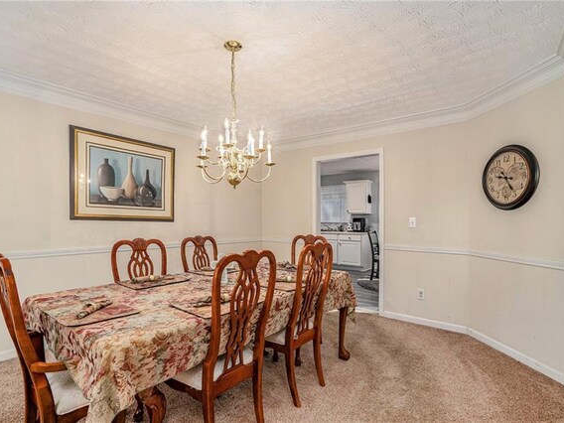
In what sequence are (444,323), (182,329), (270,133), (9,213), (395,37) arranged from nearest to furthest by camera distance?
(182,329), (395,37), (9,213), (444,323), (270,133)

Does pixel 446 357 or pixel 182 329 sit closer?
pixel 182 329

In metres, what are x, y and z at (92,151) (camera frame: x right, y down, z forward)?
(-1.90, -0.60, 3.12)

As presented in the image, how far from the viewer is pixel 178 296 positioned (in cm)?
193

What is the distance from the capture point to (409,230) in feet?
12.2

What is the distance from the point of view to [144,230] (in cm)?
355

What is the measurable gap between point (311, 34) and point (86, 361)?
6.96ft

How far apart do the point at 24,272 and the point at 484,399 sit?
12.2 ft

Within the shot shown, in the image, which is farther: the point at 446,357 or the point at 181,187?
the point at 181,187

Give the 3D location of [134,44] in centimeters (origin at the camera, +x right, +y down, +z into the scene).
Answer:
(-100, -113, 211)

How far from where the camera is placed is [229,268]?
2901 mm

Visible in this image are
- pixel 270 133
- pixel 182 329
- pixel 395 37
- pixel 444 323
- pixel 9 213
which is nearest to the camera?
pixel 182 329

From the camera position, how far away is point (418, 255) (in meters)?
3.65

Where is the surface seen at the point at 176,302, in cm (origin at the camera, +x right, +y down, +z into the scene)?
(-61, 52, 179)

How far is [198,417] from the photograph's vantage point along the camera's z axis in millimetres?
1885

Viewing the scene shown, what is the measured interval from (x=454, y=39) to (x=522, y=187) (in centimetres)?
138

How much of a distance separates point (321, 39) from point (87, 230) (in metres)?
2.77

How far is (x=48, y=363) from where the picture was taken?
4.25ft

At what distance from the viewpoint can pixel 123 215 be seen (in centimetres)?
336

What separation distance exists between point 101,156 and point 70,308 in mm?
2015

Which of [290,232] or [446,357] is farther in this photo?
[290,232]

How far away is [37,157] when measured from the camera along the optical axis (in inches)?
110

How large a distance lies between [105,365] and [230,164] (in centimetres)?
152
